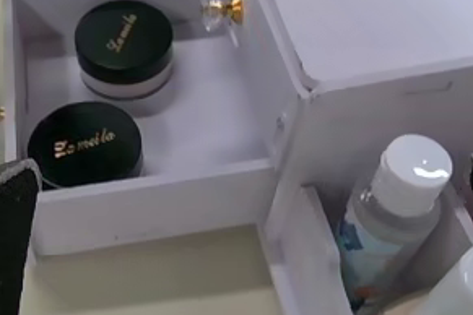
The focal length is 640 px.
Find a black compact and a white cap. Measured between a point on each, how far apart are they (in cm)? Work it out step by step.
Black compact: at (85, 142), depth ≈ 30.1 cm
White cap: at (413, 174), depth ≈ 21.1 cm
Offset across the image ≈ 12.5 cm
Depth offset = 30.1 - 21.1 = 9.0 cm
Distance = √(offset across the image² + depth offset²) = √(12.5² + 9.0²) = 15.4 cm
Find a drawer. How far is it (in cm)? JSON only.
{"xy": [207, 181], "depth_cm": 27.8}
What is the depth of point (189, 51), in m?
0.38
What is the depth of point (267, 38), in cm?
25.7
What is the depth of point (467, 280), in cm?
19.0
